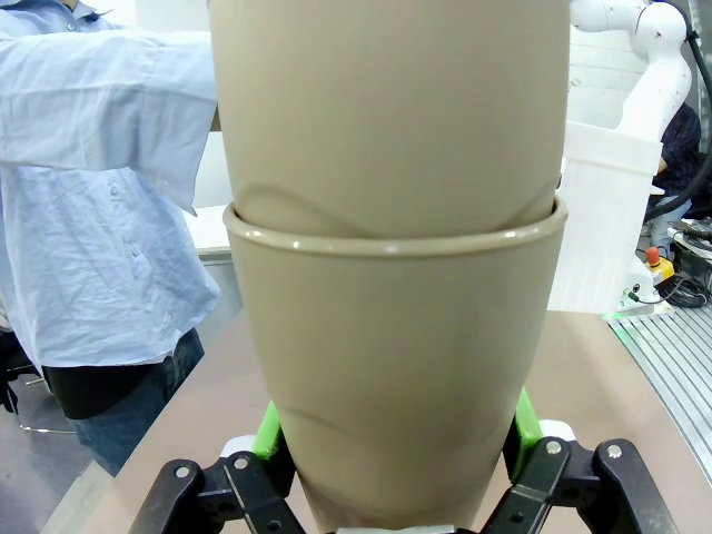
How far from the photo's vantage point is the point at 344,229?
2.51 inches

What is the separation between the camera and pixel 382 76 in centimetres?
5.2

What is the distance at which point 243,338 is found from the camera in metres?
0.605

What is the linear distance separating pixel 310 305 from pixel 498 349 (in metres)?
0.038

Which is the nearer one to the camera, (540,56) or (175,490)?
(540,56)

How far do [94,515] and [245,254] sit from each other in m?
0.404

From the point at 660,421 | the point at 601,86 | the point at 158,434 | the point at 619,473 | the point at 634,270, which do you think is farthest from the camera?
the point at 601,86

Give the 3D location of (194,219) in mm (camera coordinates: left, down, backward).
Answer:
(655, -217, -1521)

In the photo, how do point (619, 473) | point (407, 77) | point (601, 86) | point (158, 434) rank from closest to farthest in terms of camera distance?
point (407, 77) < point (619, 473) < point (158, 434) < point (601, 86)

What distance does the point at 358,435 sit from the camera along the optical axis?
83 millimetres

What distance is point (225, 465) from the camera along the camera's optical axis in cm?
9.3

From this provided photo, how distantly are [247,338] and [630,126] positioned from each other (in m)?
0.840

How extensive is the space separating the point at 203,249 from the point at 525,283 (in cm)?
121.0

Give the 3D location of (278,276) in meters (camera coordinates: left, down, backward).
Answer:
(0.014, 0.000, -0.070)

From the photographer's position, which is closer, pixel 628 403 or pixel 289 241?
pixel 289 241

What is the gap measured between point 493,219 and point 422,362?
0.093 ft

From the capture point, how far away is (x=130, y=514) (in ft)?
0.969

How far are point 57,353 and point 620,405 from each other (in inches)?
26.84

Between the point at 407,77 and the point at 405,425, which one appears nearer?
the point at 407,77

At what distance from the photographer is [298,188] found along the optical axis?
6.3 cm

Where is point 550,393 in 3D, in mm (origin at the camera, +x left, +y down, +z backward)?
(-222, 137, -414)

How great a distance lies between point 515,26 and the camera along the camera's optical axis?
0.050 meters

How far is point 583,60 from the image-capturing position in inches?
106.50
